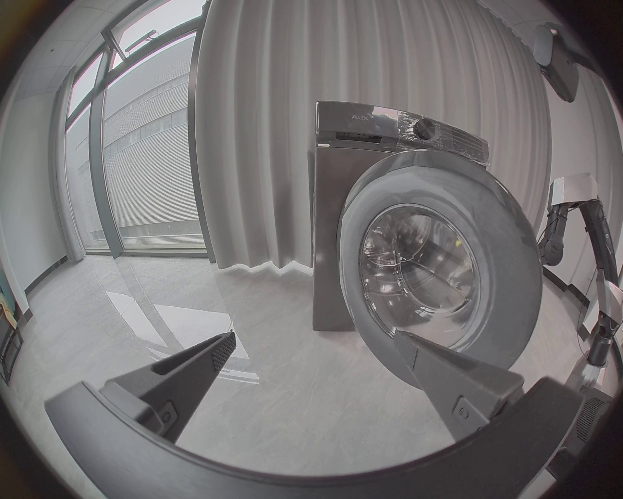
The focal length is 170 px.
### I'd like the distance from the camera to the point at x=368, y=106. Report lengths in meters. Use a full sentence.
The point at x=368, y=106 sits 0.341 m from the camera.

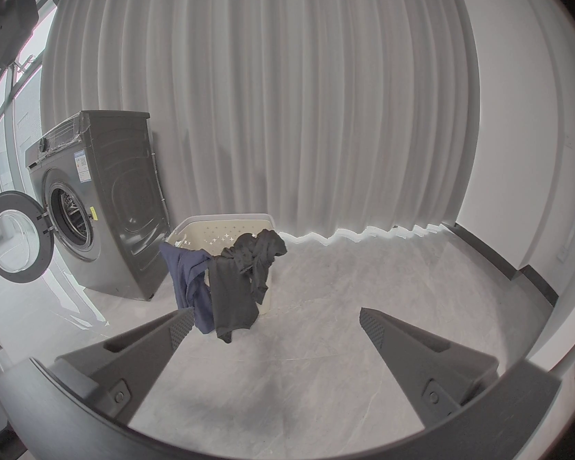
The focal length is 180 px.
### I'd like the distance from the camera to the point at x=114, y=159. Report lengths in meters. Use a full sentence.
The point at x=114, y=159 sits 0.465 m from the camera.

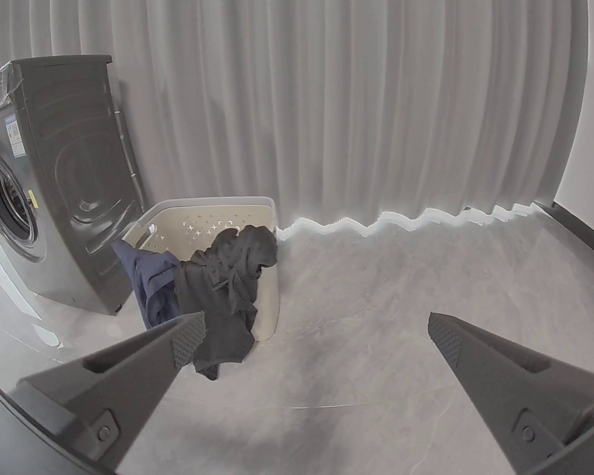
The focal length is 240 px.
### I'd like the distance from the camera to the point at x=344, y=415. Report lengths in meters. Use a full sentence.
The point at x=344, y=415 sits 0.518 m from the camera.

